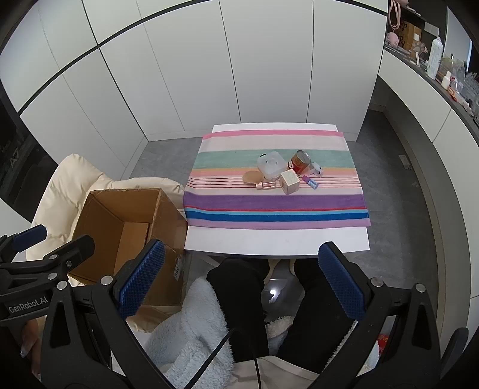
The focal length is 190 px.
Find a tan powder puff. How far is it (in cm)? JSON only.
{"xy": [252, 176], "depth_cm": 59.9}
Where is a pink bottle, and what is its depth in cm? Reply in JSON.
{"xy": [266, 185], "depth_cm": 57.9}
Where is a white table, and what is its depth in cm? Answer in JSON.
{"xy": [269, 242], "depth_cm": 48.3}
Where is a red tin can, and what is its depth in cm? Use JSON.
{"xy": [300, 161], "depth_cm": 53.2}
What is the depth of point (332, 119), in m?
1.115
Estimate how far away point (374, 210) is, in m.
0.915
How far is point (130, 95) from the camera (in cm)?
110.3
